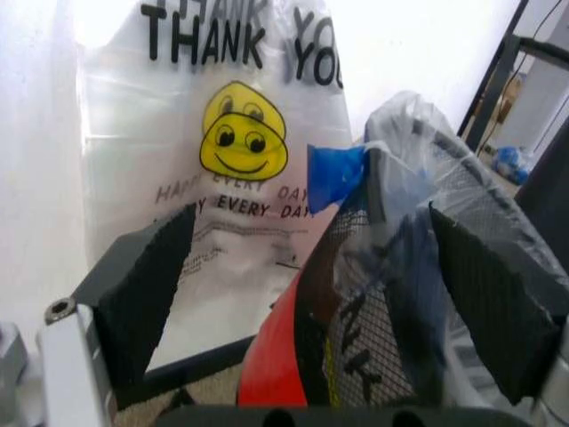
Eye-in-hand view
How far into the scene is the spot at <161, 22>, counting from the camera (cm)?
~22.1 centimeters

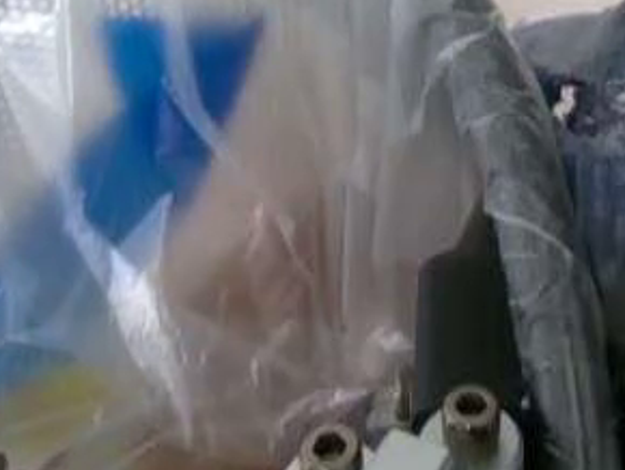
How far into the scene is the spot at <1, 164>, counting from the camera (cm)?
~19.9 centimeters

